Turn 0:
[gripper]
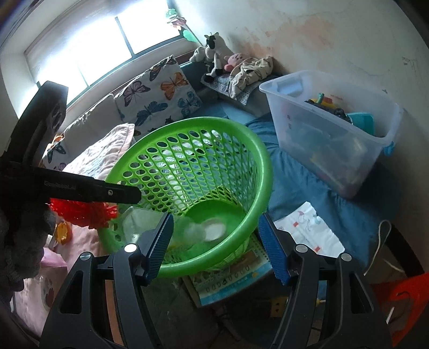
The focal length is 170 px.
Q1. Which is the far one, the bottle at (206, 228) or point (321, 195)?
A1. Point (321, 195).

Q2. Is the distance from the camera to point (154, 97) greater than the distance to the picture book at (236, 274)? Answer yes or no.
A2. Yes.

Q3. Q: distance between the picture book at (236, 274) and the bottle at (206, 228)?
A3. 14.2 centimetres.

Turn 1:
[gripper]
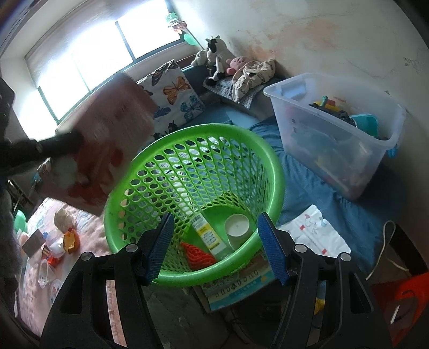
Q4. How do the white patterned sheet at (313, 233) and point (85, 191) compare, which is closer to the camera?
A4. Point (85, 191).

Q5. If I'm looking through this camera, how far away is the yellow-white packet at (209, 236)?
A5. 34.9 centimetres.

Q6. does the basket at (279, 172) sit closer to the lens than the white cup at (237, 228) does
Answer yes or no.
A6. Yes.

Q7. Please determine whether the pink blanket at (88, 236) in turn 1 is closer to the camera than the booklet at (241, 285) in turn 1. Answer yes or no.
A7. Yes.

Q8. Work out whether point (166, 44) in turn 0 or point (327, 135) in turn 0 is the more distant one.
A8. Point (166, 44) in turn 0.

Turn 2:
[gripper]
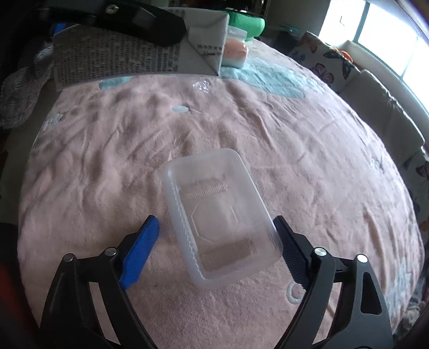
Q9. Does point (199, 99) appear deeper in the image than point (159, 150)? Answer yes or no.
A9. Yes.

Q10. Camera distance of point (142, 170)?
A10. 13.7 centimetres.

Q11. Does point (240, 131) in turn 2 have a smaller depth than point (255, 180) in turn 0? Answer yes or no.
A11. Yes.

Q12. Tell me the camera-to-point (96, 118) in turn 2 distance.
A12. 16.4 centimetres.

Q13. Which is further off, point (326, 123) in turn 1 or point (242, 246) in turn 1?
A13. Point (326, 123) in turn 1.

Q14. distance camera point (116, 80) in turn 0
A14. 143.9 centimetres.

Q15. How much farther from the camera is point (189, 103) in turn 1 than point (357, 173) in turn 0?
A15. 82.0 centimetres.

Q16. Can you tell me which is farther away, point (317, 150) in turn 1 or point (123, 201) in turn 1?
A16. Point (317, 150) in turn 1.

